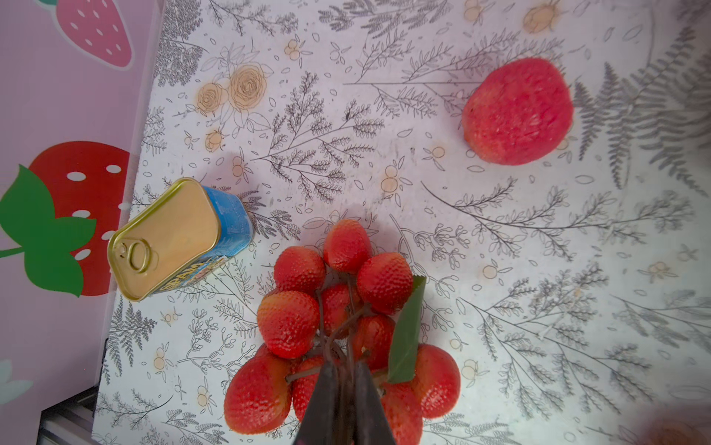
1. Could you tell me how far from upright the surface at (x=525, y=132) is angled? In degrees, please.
57
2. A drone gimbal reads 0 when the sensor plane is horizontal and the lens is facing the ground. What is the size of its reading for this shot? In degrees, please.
12
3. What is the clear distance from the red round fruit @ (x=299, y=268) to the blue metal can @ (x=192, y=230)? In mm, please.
42
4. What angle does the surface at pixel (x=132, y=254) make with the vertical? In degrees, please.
87
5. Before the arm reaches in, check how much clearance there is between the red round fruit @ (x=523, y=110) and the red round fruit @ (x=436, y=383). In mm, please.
107
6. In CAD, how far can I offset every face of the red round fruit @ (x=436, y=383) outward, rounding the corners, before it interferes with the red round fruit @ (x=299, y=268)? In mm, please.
69
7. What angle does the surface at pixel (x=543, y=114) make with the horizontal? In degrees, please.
13
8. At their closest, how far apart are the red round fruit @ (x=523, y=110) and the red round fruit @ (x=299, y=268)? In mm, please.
115
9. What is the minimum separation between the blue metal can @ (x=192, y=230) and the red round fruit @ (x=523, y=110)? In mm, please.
168
